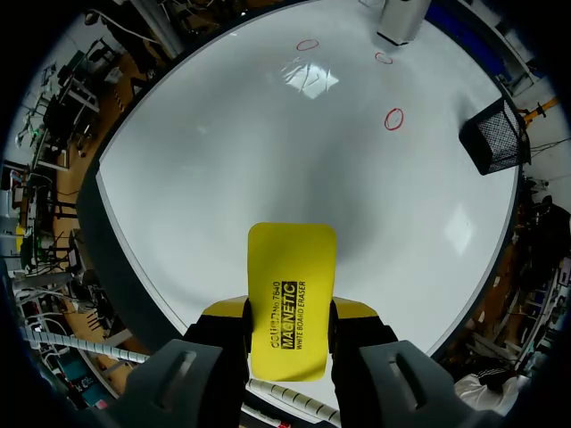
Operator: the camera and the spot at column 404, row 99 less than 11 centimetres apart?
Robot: No.
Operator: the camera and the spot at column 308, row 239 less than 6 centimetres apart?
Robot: No.
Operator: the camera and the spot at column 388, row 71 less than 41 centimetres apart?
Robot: Yes.
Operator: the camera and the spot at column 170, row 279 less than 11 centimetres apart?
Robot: No.
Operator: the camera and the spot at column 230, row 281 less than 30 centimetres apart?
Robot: Yes.
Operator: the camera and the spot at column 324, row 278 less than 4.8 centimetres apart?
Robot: No.
